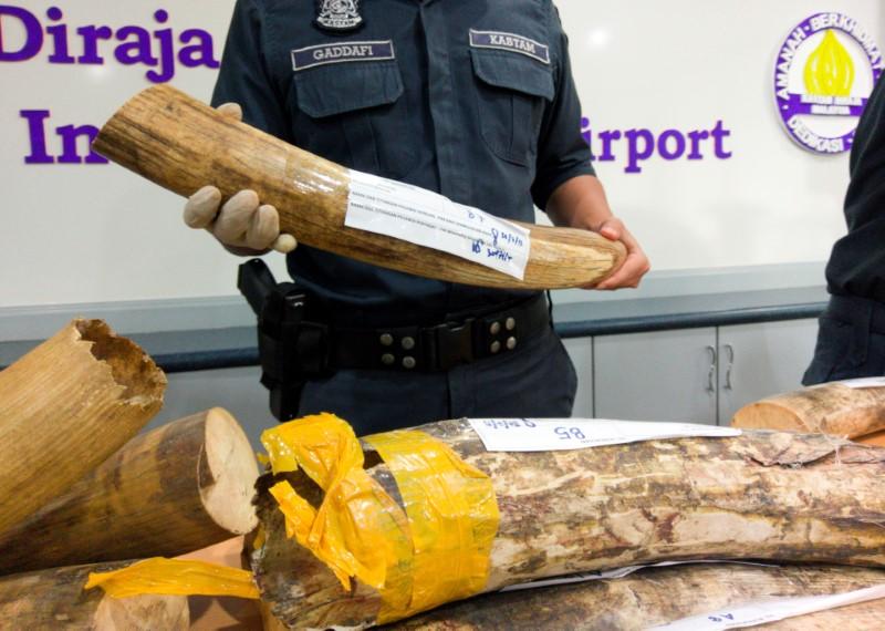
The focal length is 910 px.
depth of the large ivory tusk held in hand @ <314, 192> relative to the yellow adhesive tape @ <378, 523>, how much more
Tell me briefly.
My estimate is 13.7 centimetres.
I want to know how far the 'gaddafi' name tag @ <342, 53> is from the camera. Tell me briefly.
About 93.1 centimetres from the camera.
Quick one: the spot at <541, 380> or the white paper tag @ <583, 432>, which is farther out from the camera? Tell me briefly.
That's the spot at <541, 380>.
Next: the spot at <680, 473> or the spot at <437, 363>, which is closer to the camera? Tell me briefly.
Pretty sure it's the spot at <680, 473>.
